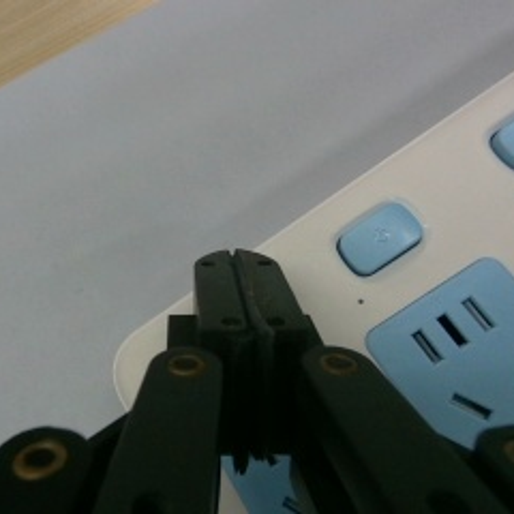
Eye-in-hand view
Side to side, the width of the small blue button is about 0.012 m.
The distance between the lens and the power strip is 0.102 m.
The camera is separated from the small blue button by 0.107 m.
